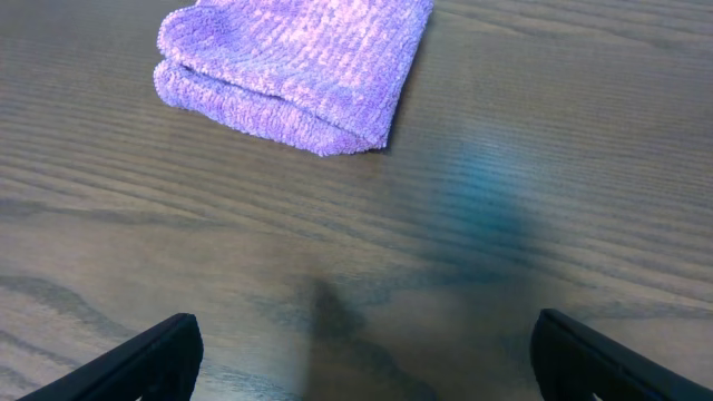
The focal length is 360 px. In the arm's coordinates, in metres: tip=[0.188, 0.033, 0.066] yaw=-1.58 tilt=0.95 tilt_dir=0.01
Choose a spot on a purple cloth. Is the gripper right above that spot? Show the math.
Purple cloth: at (287, 67)
Spot straight below the gripper: (361, 357)
Error right in the picture ≈ -0.044 m
Error up in the picture ≈ 0.156 m
Picture right, in the arm's axes = (cos(yaw), sin(yaw)) = (cos(-1.58), sin(-1.58)) = (-0.009, -1.000)
Picture up, in the arm's axes = (-sin(yaw), cos(yaw)) = (1.000, -0.009)
Move = error right × picture right + error up × picture up = -0.044 × (-0.009, -1.000) + 0.156 × (1.000, -0.009) = (0.156, 0.043) m
New position = tip + move = (0.188, 0.033) + (0.156, 0.043) = (0.344, 0.076) m
Length of the move = √(0.156² + 0.043²) = 0.162 m
Lined up (within 0.02 m)? 0.162 ≥ 0.02, so no
